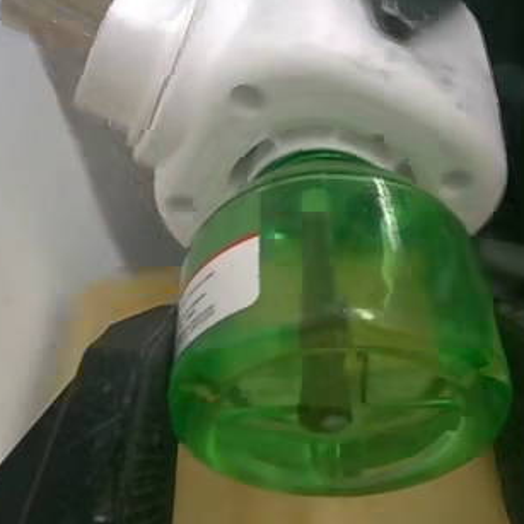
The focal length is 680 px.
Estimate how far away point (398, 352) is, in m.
0.071
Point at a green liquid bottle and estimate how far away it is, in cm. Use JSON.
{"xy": [340, 401], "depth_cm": 7.9}
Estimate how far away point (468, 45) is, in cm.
10.8
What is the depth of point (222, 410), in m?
0.080
